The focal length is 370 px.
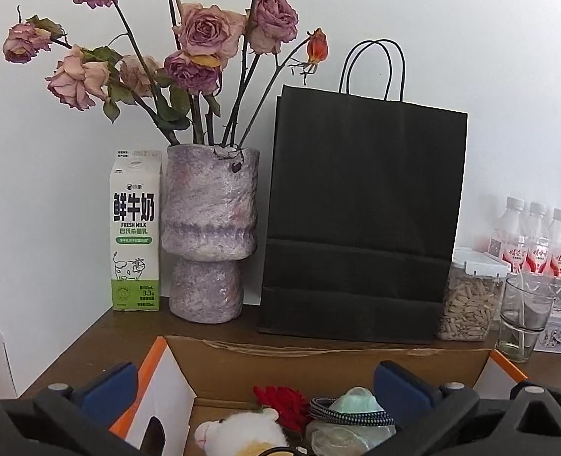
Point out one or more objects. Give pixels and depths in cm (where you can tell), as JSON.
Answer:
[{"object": "milk carton", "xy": [136, 234], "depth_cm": 50.0}, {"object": "red fabric flower", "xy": [282, 403], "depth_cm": 27.1}, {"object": "black paper bag", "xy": [364, 219], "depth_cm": 48.1}, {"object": "open cardboard box", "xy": [310, 368], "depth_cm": 31.7}, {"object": "braided cable", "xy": [357, 418]}, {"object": "white plush toy", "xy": [245, 432], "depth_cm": 21.3}]

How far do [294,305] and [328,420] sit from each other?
0.249 meters

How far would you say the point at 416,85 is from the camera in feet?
1.814

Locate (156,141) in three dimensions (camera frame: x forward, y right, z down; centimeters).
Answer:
(57.3, -20.0, -14.6)

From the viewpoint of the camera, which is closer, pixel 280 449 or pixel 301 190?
pixel 280 449

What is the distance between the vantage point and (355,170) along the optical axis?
18.77 inches

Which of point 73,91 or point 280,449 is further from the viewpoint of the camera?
point 73,91

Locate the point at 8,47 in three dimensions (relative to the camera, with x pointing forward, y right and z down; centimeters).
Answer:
(34.0, -33.8, -24.8)

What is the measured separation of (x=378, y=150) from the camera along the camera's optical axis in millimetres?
473

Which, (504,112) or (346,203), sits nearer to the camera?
(346,203)

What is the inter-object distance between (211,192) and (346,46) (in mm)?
327

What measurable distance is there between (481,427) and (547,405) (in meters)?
0.020

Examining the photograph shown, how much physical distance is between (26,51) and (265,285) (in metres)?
0.461

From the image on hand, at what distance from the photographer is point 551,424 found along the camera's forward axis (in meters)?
0.065

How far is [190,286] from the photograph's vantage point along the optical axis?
19.64 inches

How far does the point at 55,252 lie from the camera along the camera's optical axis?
60.6 centimetres

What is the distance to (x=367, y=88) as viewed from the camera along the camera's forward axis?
1.791ft

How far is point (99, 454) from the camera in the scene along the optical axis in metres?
0.056
